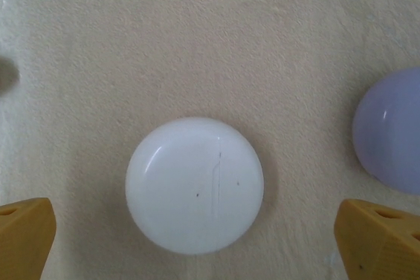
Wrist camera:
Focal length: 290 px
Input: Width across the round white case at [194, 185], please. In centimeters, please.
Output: 4.9 cm
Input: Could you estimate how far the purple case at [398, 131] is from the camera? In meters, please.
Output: 0.105 m
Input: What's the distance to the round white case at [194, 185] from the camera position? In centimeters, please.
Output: 9.9 cm
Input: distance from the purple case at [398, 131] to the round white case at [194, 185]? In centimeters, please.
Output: 7.6 cm
